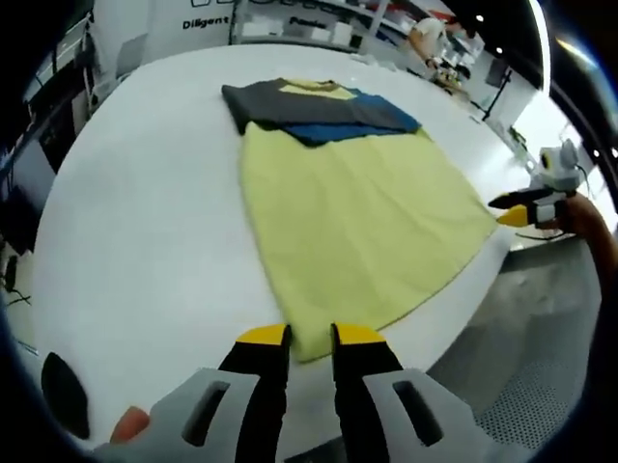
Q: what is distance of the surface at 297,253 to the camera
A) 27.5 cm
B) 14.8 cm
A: B)
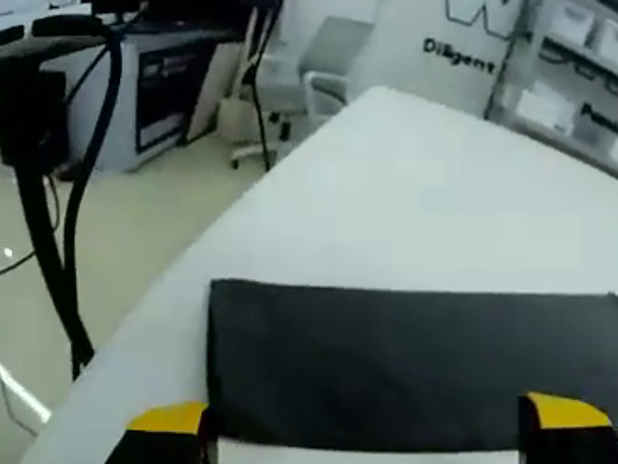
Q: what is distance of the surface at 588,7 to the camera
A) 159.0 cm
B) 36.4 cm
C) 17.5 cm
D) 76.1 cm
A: A)
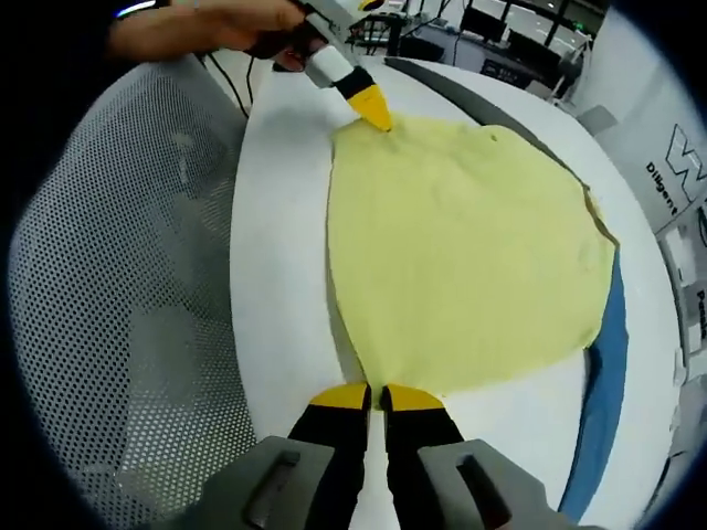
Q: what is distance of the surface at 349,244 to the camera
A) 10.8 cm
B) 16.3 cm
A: B)
